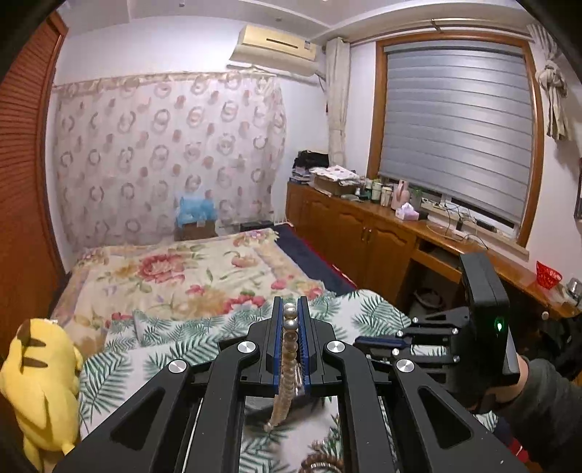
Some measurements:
pixel (183, 275) vs pixel (357, 78) nearer camera ... pixel (183, 275)
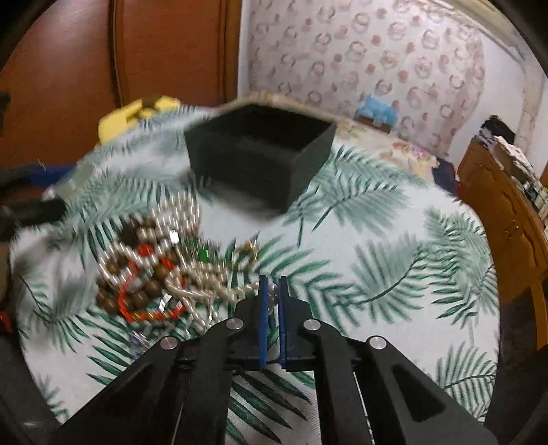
pixel (308, 266) vs pixel (134, 180) nearer camera ... pixel (308, 266)
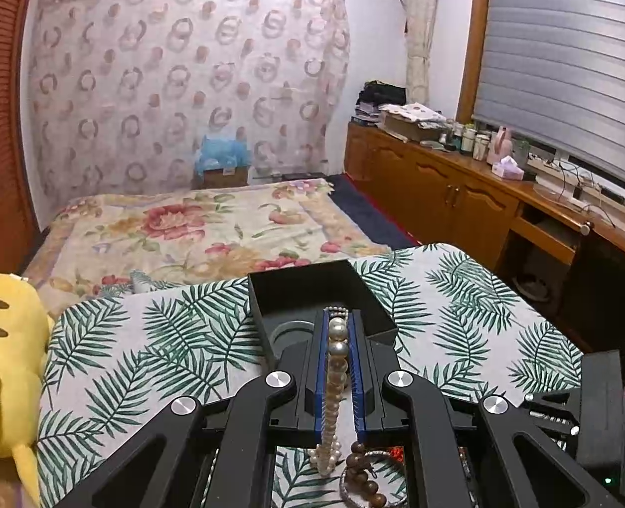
pixel (461, 107) vs pixel (517, 70) nearer camera ... pixel (517, 70)
